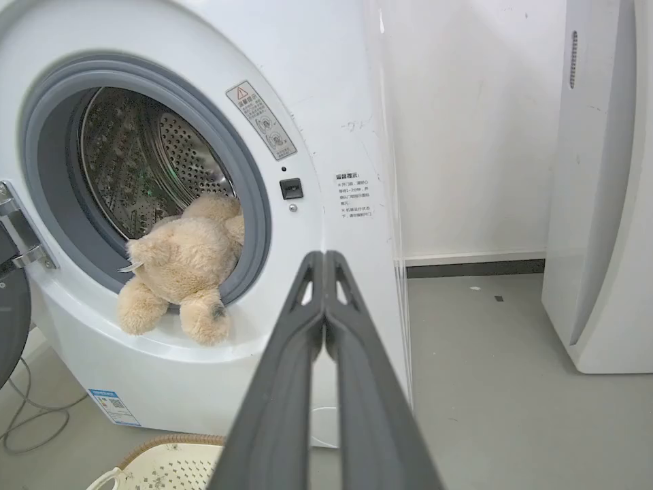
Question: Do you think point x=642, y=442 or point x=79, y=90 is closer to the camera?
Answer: point x=79, y=90

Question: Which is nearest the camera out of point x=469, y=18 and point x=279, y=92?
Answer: point x=279, y=92

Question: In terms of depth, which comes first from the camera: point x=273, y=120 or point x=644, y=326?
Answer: point x=273, y=120

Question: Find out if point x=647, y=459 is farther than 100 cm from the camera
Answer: no

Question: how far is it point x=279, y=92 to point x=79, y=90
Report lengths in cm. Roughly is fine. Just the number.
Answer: 24

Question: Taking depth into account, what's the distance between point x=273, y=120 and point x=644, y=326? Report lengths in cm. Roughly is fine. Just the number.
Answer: 64

